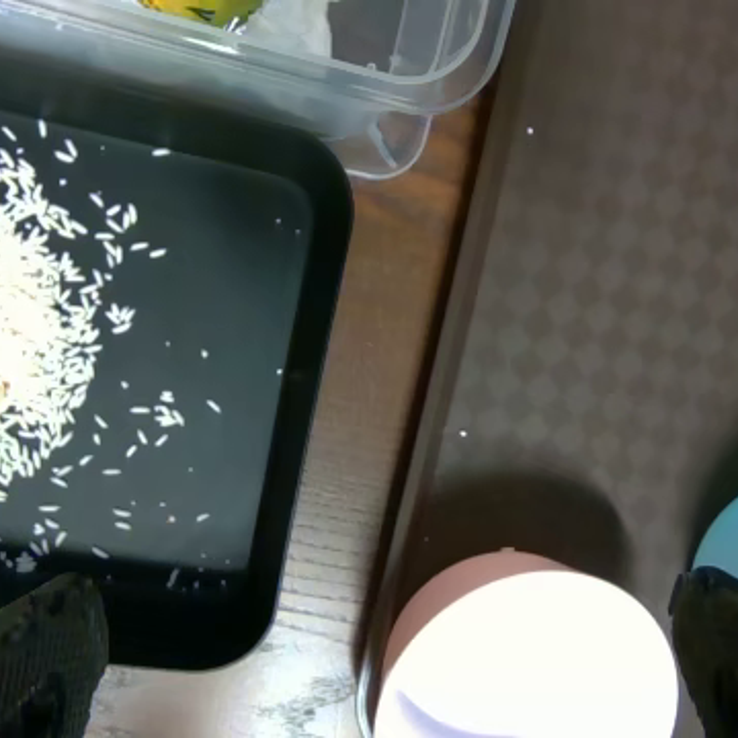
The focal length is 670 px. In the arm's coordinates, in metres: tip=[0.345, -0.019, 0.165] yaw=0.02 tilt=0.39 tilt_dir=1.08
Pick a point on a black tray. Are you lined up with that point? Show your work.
Black tray: pixel (244, 197)
Going straight down, the gripper lands at: (296, 406)
Offset right in the image ≈ -0.018 m
Offset up in the image ≈ 0.078 m
Image right, in the arm's axes = (cos(yaw), sin(yaw)) = (cos(0.02), sin(0.02)) = (1.000, 0.020)
Image up, in the arm's axes = (-sin(yaw), cos(yaw)) = (-0.020, 1.000)
Move = offset right * image right + offset up * image up = -0.018 * (1.000, 0.020) + 0.078 * (-0.020, 1.000) = (-0.020, 0.078) m
Goal = tip + move = (0.345, -0.019) + (-0.020, 0.078) = (0.325, 0.059) m
Distance to move = sqrt((-0.020)^2 + 0.078^2) = 0.081 m
Lined up (within 0.02 m)? 0.081 >= 0.02, so no
